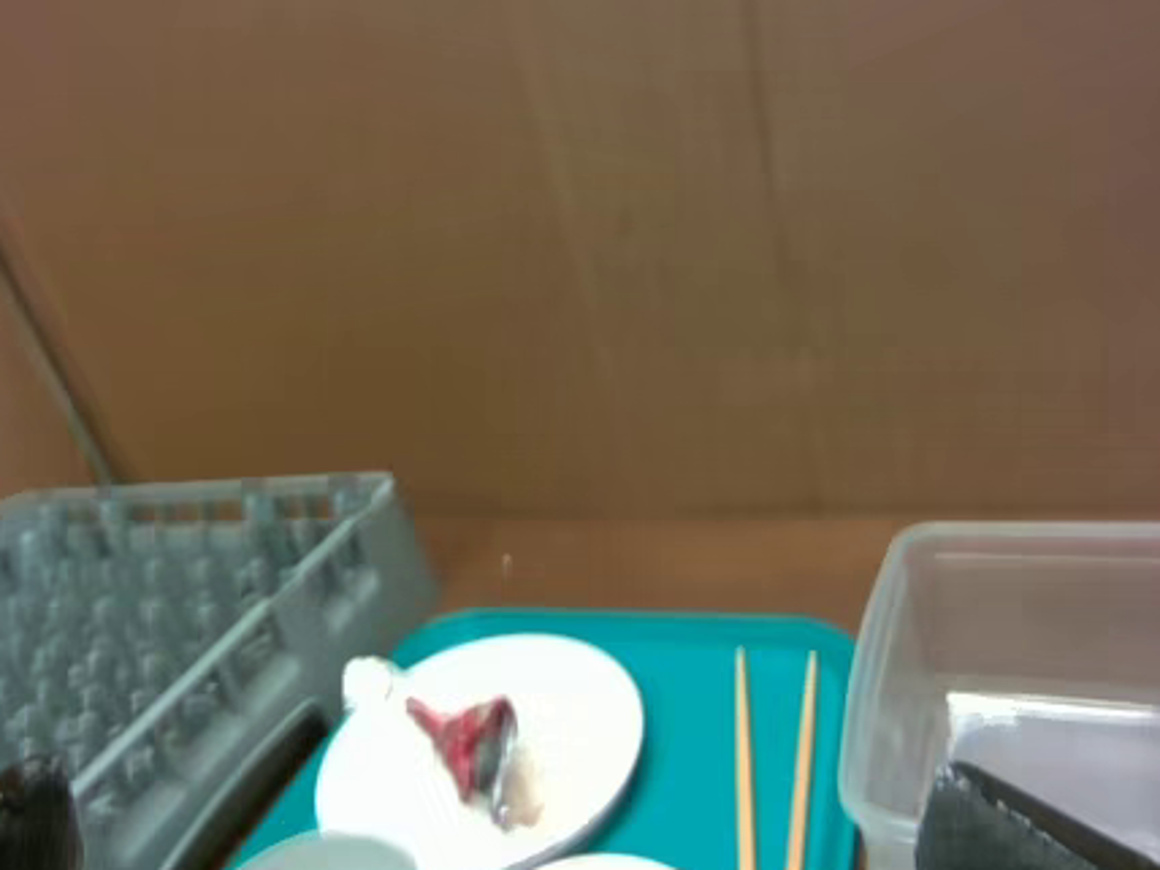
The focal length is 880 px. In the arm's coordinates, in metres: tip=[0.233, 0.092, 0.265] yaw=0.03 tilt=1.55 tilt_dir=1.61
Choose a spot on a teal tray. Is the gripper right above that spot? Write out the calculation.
Teal tray: pixel (673, 822)
Spot straight below the gripper: below the picture
Offset right in the picture ~ 0.014 m
Offset up in the picture ~ 0.242 m
Picture right, in the arm's axes = (cos(yaw), sin(yaw)) = (cos(0.03), sin(0.03)) = (1.000, 0.030)
Picture up, in the arm's axes = (-sin(yaw), cos(yaw)) = (-0.030, 1.000)
Move = offset right * picture right + offset up * picture up = 0.014 * (1.000, 0.030) + 0.242 * (-0.030, 1.000) = (0.007, 0.242) m
Target = tip + move = (0.233, 0.092) + (0.007, 0.242) = (0.240, 0.334) m
Distance to move = sqrt(0.007**2 + 0.242**2) = 0.242 m
Lined up (within 0.02 m)? 0.242 >= 0.02, so no
